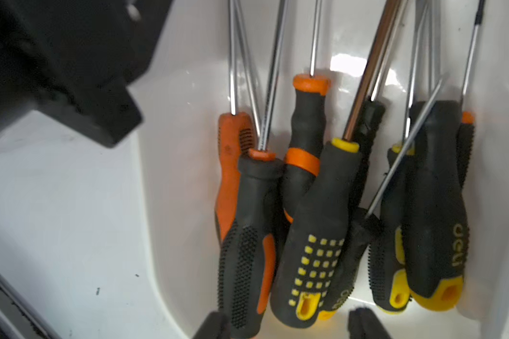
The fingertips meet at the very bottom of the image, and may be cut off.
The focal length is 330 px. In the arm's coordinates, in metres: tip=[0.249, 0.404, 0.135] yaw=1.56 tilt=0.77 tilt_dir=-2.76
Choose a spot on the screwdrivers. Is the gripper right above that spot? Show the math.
Screwdrivers: at (309, 236)
Spot straight below the gripper: (345, 285)
Error right in the image ≈ -0.011 m
Error up in the image ≈ 0.025 m
Image right, in the arm's axes = (cos(yaw), sin(yaw)) = (cos(1.56), sin(1.56)) = (0.011, 1.000)
Image up, in the arm's axes = (-sin(yaw), cos(yaw)) = (-1.000, 0.011)
Move = error right × image right + error up × image up = -0.011 × (0.011, 1.000) + 0.025 × (-1.000, 0.011) = (-0.025, -0.011) m
New position = tip + move = (0.249, 0.404) + (-0.025, -0.011) = (0.224, 0.393) m
Distance to move = √((-0.025)² + (-0.011)²) = 0.027 m
Lined up (within 0.02 m)? 0.027 ≥ 0.02, so no
